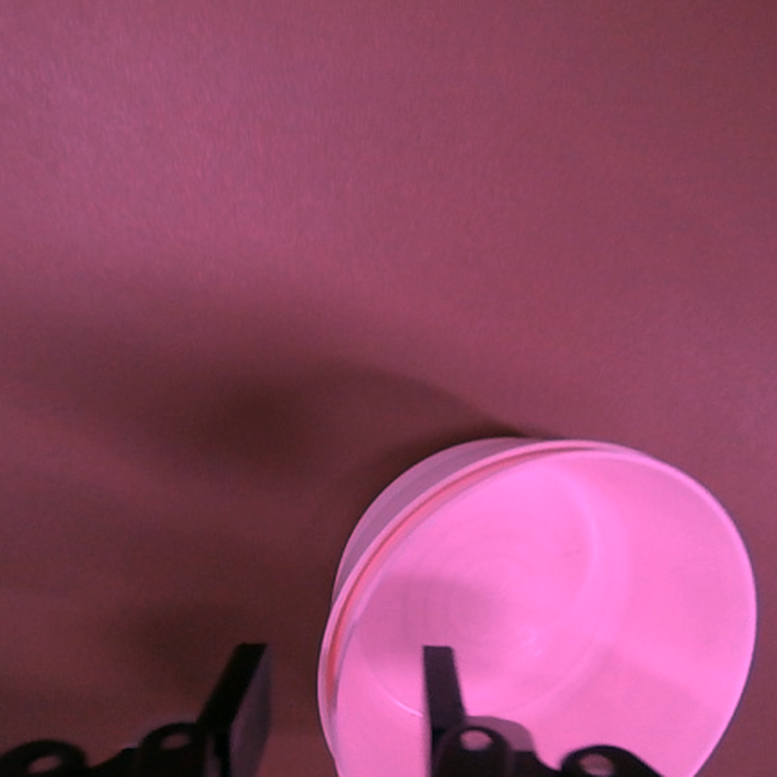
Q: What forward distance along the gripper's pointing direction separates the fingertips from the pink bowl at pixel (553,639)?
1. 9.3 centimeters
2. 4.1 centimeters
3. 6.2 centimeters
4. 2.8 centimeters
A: 3.
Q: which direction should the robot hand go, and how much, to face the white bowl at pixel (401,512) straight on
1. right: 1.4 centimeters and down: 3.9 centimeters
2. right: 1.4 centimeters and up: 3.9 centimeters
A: 2.
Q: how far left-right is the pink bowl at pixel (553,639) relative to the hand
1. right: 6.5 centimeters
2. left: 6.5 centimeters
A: 1.
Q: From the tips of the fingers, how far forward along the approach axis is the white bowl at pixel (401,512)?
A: 1.2 centimeters.
